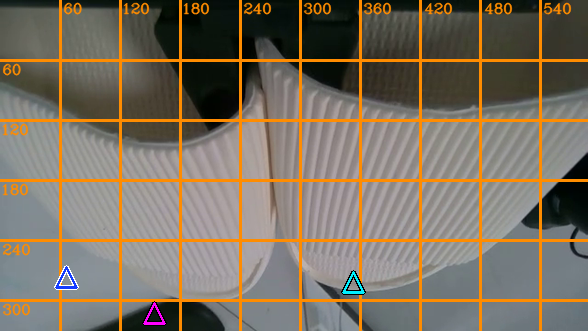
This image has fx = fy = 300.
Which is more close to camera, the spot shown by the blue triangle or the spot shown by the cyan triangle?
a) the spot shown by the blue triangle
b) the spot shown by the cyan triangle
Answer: b
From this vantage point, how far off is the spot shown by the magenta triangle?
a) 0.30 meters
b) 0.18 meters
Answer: a
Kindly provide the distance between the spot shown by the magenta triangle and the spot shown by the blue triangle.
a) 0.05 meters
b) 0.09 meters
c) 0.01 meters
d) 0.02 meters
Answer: b
